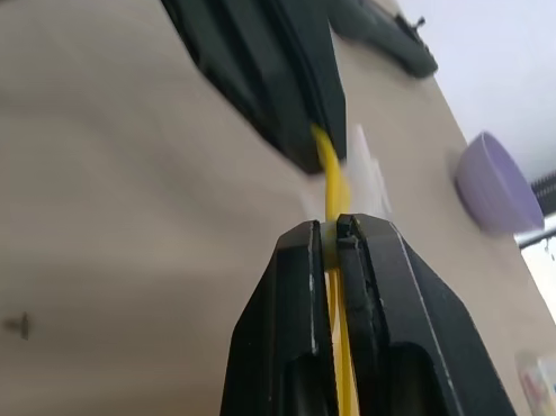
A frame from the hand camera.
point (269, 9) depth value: 109 mm.
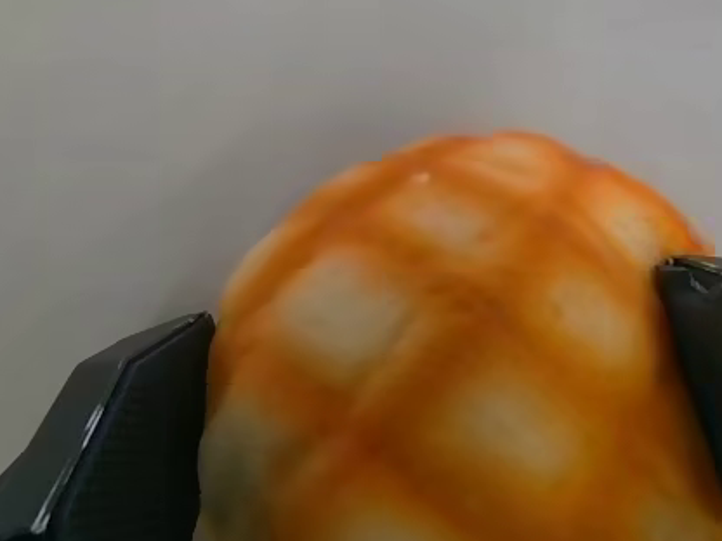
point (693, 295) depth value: 82 mm.
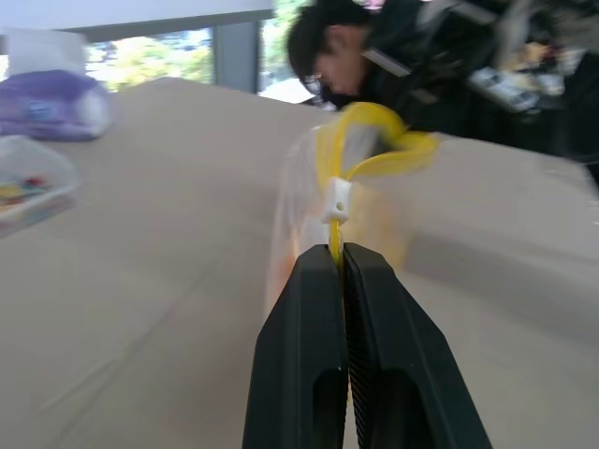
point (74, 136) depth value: 443 mm.
